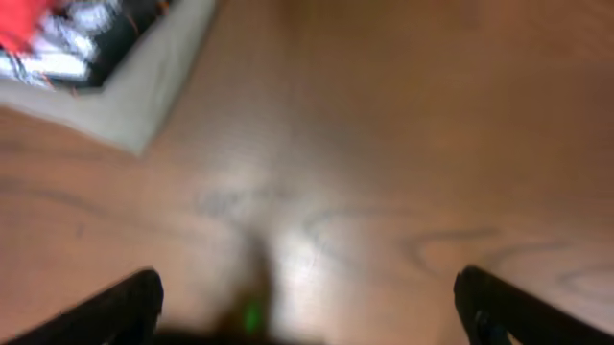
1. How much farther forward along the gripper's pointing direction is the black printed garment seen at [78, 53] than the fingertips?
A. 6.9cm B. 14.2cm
B.
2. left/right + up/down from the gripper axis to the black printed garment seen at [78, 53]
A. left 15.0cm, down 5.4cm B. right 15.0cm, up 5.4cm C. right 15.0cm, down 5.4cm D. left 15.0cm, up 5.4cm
D.
